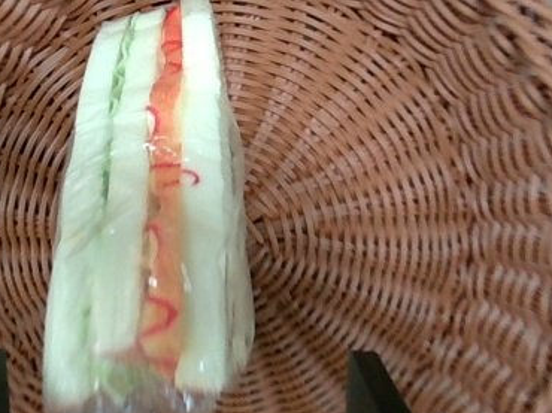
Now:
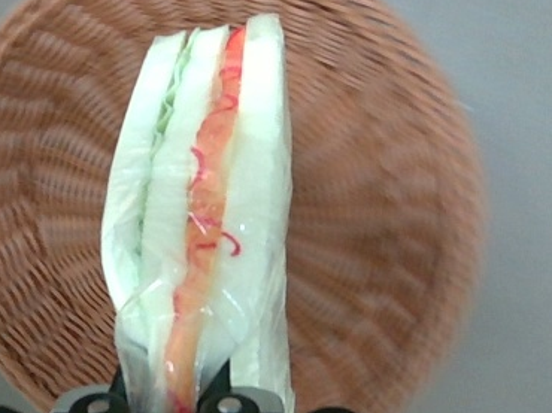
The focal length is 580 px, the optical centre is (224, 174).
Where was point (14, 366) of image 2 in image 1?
out of view
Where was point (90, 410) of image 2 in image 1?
on the gripper
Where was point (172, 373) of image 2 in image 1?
moved
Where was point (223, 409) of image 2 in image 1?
on the gripper
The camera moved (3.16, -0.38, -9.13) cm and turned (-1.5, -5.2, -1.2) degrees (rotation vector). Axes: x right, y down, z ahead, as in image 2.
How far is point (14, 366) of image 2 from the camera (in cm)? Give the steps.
Match in image 1: out of view, so can't triangulate
Depth by eye ~ 33.6 cm
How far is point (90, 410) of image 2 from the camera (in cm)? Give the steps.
Match in image 1: it moves with the camera, so can't triangulate
Depth by eye ~ 11.5 cm
